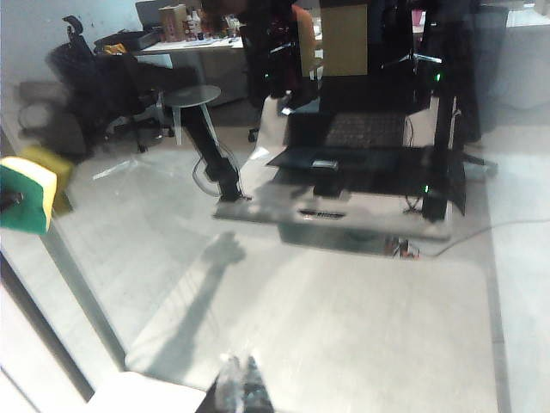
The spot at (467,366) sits 74 cm from the camera.
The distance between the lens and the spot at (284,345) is 82 cm.
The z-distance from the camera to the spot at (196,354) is 83 cm.
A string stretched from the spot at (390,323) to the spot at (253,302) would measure 32 cm.
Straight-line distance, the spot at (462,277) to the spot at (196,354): 63 cm.
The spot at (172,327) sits 90 cm from the camera.
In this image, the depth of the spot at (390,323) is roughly 84 cm.
